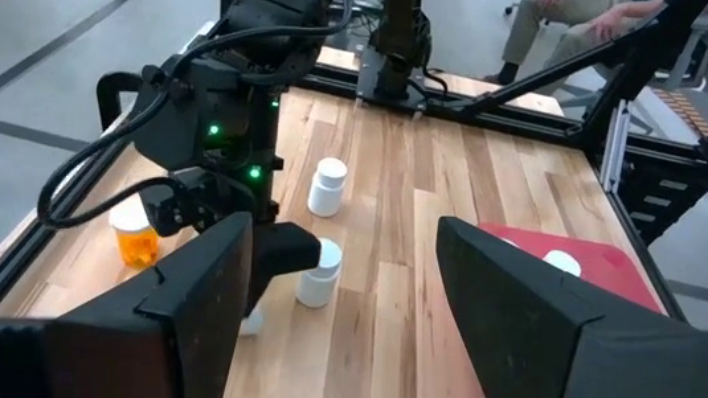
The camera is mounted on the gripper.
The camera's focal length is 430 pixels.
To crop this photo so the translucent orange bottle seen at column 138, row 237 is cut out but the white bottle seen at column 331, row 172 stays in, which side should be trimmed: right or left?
Left

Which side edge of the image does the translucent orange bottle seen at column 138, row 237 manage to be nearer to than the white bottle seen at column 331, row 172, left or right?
Left

